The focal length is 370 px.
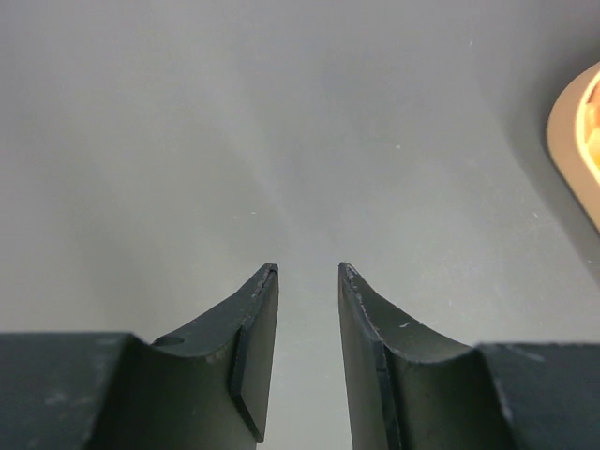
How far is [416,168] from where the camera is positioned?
0.24 metres

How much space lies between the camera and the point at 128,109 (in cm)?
27.2

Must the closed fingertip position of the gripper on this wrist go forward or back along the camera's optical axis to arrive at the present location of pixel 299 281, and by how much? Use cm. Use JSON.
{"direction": "forward", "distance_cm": 12.0}

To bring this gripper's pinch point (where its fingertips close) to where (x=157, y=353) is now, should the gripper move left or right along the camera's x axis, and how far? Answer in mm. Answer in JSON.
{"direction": "left", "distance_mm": 17}

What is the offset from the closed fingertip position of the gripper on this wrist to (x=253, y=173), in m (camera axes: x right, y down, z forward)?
(-0.038, -0.056, 0.113)

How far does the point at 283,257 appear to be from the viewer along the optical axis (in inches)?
10.57

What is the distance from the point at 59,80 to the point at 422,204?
11.32 inches

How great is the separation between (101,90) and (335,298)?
23.4 centimetres

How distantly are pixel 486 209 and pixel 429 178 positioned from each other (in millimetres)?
41

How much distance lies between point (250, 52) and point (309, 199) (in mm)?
108

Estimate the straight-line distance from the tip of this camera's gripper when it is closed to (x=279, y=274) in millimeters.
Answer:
125

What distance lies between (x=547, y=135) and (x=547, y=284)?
3.78 inches

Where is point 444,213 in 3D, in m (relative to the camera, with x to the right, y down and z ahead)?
(0.093, -0.008, 0.243)

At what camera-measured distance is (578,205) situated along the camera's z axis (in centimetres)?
22.7

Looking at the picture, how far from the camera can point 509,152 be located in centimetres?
23.0

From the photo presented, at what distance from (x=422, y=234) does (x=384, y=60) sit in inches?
4.60

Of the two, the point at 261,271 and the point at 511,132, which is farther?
the point at 511,132

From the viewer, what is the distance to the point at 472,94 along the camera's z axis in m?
0.23

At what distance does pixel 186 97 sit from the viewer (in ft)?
0.86

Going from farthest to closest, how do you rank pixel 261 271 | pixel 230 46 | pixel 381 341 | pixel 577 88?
pixel 230 46, pixel 577 88, pixel 261 271, pixel 381 341

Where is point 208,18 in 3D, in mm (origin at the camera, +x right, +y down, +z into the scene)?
(-66, -143, 250)

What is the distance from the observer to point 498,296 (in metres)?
0.24

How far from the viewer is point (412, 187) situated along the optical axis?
0.24m

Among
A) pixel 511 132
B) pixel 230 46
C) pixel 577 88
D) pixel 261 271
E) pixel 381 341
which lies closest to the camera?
pixel 381 341

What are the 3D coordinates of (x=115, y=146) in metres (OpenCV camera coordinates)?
(-0.145, -0.061, 0.279)

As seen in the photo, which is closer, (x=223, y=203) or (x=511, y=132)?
(x=511, y=132)

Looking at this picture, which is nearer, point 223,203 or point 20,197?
point 223,203
